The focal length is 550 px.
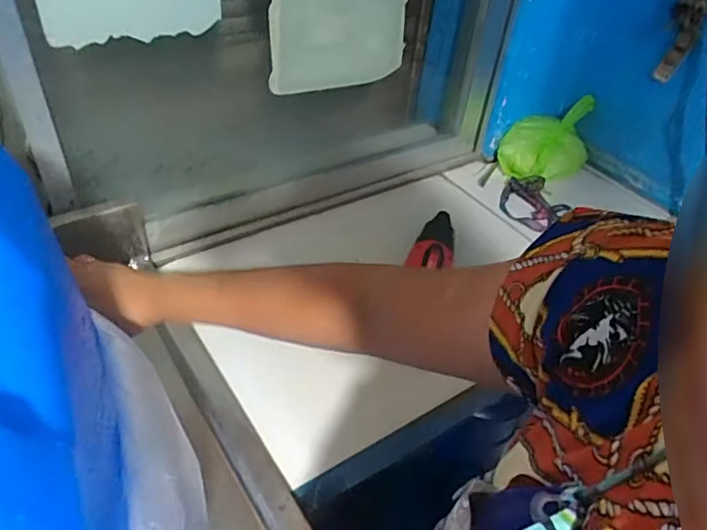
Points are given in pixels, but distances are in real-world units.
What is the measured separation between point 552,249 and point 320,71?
1.946 feet

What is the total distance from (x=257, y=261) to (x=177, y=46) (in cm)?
33.2

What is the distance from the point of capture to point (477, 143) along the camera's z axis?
1.117m

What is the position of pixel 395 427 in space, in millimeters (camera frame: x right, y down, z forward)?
(50, 194, 655)

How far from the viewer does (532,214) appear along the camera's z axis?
3.296ft

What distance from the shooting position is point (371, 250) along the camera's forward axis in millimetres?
962

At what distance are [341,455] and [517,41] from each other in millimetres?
790

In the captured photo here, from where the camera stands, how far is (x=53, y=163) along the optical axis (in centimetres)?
67.5

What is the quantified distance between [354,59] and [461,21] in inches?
15.54

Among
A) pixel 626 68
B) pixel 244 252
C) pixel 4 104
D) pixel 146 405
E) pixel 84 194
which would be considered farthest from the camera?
pixel 626 68

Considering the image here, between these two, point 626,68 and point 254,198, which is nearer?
point 254,198

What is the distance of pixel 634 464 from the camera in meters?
0.234

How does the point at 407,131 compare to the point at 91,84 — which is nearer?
the point at 91,84

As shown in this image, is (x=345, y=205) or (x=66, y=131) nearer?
(x=66, y=131)

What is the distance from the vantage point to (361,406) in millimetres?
654

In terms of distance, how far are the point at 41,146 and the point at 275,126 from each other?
0.504 meters

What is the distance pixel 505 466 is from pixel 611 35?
1.004 metres

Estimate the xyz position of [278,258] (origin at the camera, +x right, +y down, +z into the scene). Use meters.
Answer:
(-0.122, -0.010, 0.892)

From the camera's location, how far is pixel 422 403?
0.668 meters

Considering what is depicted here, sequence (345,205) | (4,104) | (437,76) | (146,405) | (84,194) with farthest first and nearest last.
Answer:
1. (437,76)
2. (345,205)
3. (84,194)
4. (4,104)
5. (146,405)

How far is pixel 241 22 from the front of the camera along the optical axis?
94.7cm

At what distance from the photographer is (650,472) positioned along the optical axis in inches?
8.93

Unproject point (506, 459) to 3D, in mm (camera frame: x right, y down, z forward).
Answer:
(89, 113, 319)
